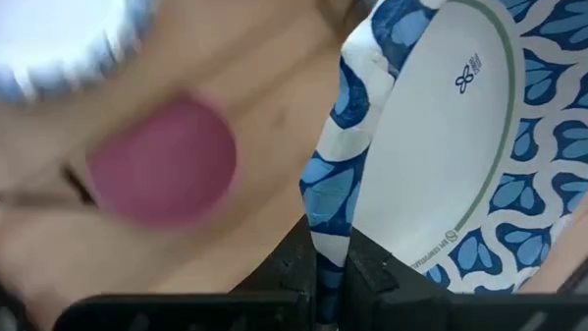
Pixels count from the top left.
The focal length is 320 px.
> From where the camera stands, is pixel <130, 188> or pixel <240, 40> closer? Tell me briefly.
Pixel <130, 188> is nearer the lens.
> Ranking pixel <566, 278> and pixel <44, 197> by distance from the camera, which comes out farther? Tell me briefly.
Pixel <566, 278> sits farther back.
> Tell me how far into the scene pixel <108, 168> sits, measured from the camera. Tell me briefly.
Approximately 0.326 m.
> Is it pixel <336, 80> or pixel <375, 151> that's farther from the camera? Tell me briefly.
Pixel <336, 80> sits farther back.
